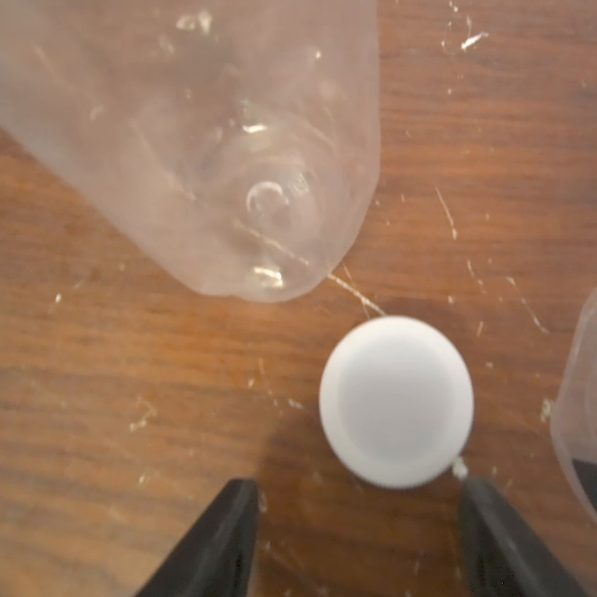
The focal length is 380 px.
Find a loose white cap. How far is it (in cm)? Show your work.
Position in the image: (395, 401)
Edges: (319, 402), (473, 402)
Apparent size = 473 - 319 = 154 px
True size ≈ 4.1 cm
Distance = focal length * true size / apparent size = 380 * 4.1 / 154 = 10.1 cm
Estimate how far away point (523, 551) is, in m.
0.07
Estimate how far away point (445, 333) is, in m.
0.11
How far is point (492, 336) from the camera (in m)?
0.11
